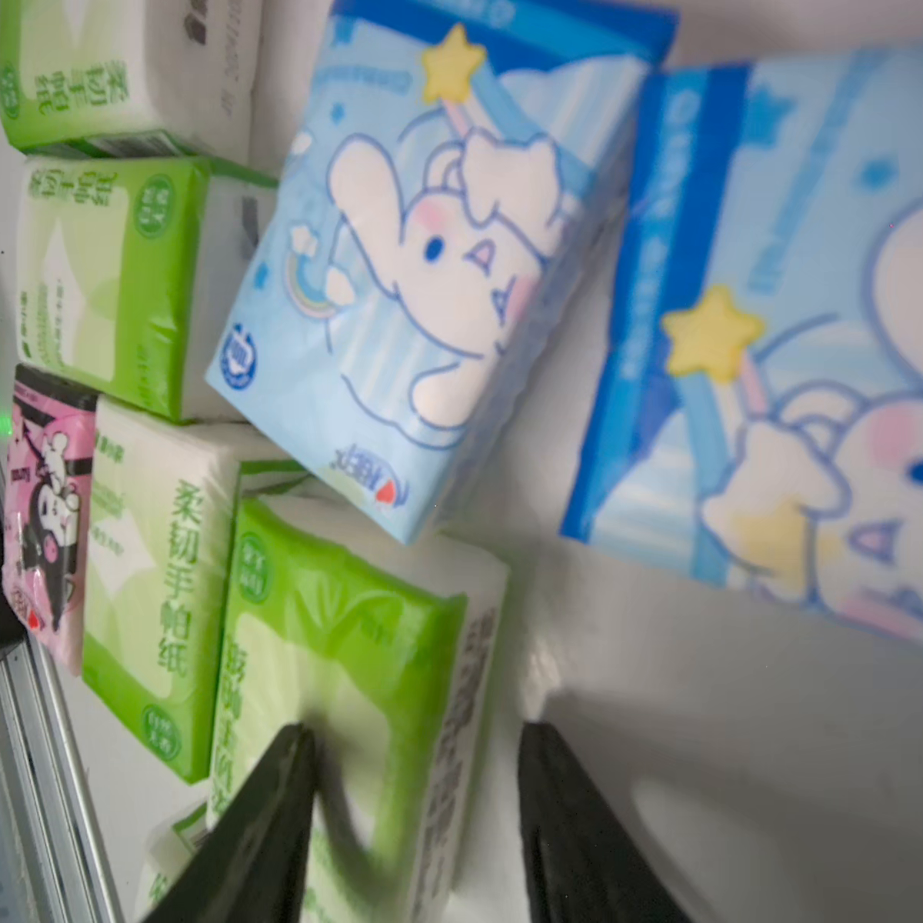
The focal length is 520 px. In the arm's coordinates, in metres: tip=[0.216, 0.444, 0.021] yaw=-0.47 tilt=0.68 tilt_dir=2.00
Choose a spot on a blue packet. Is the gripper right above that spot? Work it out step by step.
Blue packet: pixel (864, 444)
Going straight down, the gripper lands at: (408, 754)
Gap right in the image ≈ 0.059 m
Gap up in the image ≈ 0.056 m
Image right, in the arm's axes = (cos(yaw), sin(yaw)) = (cos(-0.47), sin(-0.47)) = (0.892, -0.453)
Image up, in the arm's axes = (-sin(yaw), cos(yaw)) = (0.453, 0.892)
Move = gap right × image right + gap up × image up = 0.059 × (0.892, -0.453) + 0.056 × (0.453, 0.892) = (0.078, 0.023) m
Goal = tip + move = (0.216, 0.444) + (0.078, 0.023) = (0.294, 0.467) m
Distance to move = √(0.078² + 0.023²) = 0.081 m
Lined up (within 0.02 m)? 0.081 ≥ 0.02, so no
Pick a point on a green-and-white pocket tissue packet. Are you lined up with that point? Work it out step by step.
Green-and-white pocket tissue packet: pixel (171, 475)
Going straight down, the gripper lands at: (408, 754)
Gap right in the image ≈ -0.051 m
Gap up in the image ≈ 0.047 m
Image right, in the arm's axes = (cos(yaw), sin(yaw)) = (cos(-0.47), sin(-0.47)) = (0.892, -0.453)
Image up, in the arm's axes = (-sin(yaw), cos(yaw)) = (0.453, 0.892)
Move = gap right × image right + gap up × image up = -0.051 × (0.892, -0.453) + 0.047 × (0.453, 0.892) = (-0.024, 0.065) m
Goal = tip + move = (0.216, 0.444) + (-0.024, 0.065) = (0.192, 0.509) m
Distance to move = √((-0.024)² + 0.065²) = 0.069 m
Lined up (within 0.02 m)? 0.069 ≥ 0.02, so no
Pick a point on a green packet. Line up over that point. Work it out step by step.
Green packet: pixel (136, 244)
Going straight down, the gripper lands at: (408, 754)
Gap right in the image ≈ -0.061 m
Gap up in the image ≈ 0.093 m
Image right, in the arm's axes = (cos(yaw), sin(yaw)) = (cos(-0.47), sin(-0.47)) = (0.892, -0.453)
Image up, in the arm's axes = (-sin(yaw), cos(yaw)) = (0.453, 0.892)
Move = gap right × image right + gap up × image up = -0.061 × (0.892, -0.453) + 0.093 × (0.453, 0.892) = (-0.012, 0.111) m
Goal = tip + move = (0.216, 0.444) + (-0.012, 0.111) = (0.204, 0.555) m
Distance to move = √((-0.012)² + 0.111²) = 0.112 m
Lined up before the move (within 0.02 m)? 0.112 ≥ 0.02, so no
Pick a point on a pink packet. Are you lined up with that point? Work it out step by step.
Pink packet: pixel (48, 459)
Going straight down, the gripper lands at: (408, 754)
Gap right in the image ≈ -0.106 m
Gap up in the image ≈ 0.047 m
Image right, in the arm's axes = (cos(yaw), sin(yaw)) = (cos(-0.47), sin(-0.47)) = (0.892, -0.453)
Image up, in the arm's axes = (-sin(yaw), cos(yaw)) = (0.453, 0.892)
Move = gap right × image right + gap up × image up = -0.106 × (0.892, -0.453) + 0.047 × (0.453, 0.892) = (-0.073, 0.090) m
Goal = tip + move = (0.216, 0.444) + (-0.073, 0.090) = (0.143, 0.534) m
Distance to move = √((-0.073)² + 0.090²) = 0.116 m
Lined up (within 0.02 m)? 0.116 ≥ 0.02, so no
